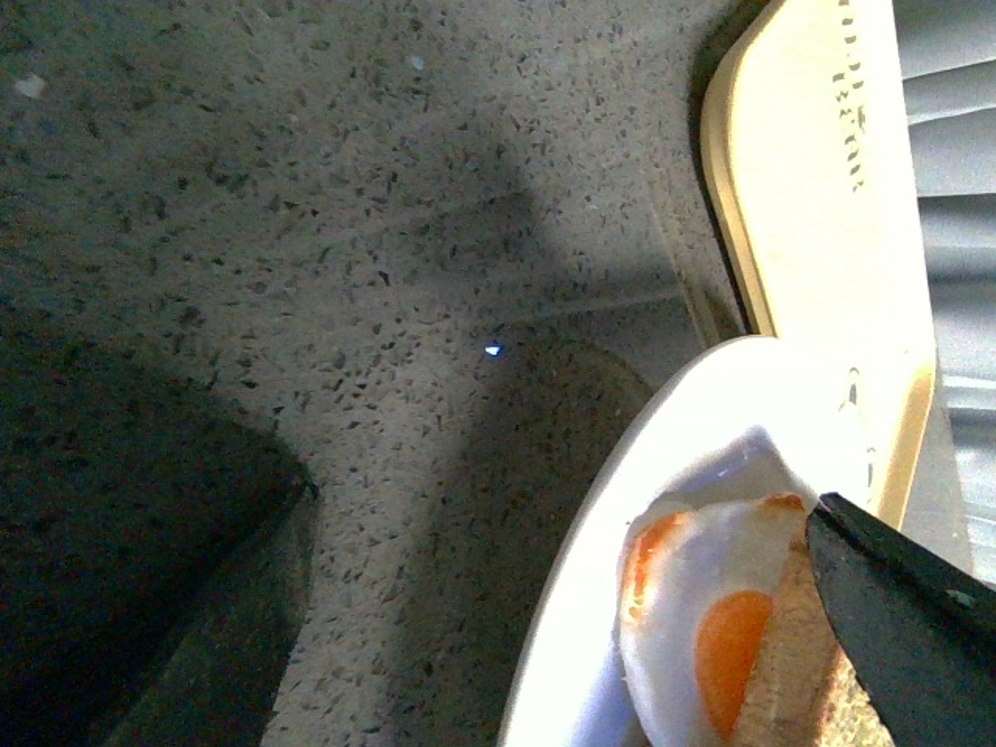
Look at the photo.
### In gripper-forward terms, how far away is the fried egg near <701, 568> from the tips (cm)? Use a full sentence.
The forward offset of the fried egg near <701, 568> from the gripper's fingertips along the gripper's pointing direction is 2.9 centimeters.

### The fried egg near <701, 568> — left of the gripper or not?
No

